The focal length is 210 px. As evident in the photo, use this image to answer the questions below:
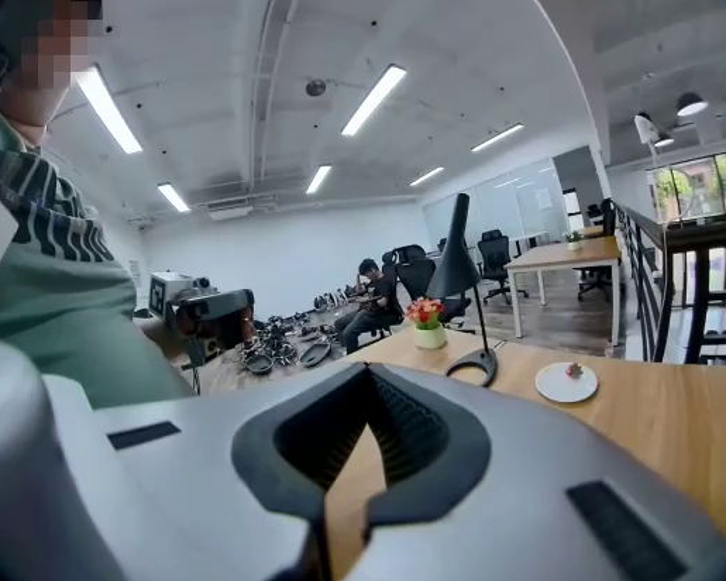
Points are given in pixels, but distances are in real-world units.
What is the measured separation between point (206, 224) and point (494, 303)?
6.246 m

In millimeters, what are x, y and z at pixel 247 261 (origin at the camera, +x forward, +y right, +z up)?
(4869, -2848, 657)

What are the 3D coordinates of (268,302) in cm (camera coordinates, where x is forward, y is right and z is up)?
(509.5, -233.7, -33.0)

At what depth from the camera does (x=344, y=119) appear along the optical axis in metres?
3.105

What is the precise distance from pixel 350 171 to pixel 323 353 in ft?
16.327

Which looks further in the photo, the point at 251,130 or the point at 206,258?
the point at 206,258

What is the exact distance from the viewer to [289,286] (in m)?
5.306

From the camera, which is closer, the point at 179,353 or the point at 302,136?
the point at 179,353

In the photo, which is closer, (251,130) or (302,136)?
(251,130)

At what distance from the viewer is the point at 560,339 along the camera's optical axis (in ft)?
5.076

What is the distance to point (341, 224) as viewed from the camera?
581.6cm

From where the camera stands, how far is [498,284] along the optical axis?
377.7cm

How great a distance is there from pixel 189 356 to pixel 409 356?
709 millimetres

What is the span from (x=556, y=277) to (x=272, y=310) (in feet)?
19.830

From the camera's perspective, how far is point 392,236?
21.276ft

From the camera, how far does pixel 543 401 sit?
0.383 meters

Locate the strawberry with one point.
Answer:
(573, 368)

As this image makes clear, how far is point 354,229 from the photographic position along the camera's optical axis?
598.2 centimetres
